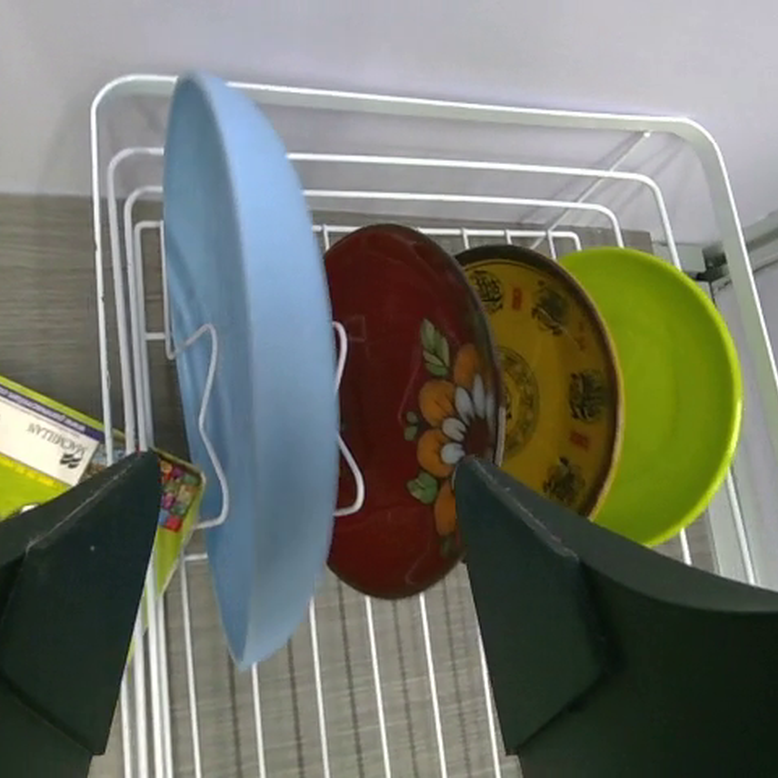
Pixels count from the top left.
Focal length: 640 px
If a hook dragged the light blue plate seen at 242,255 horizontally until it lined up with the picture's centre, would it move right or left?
Right.
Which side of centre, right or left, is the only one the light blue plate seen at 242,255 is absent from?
Right.
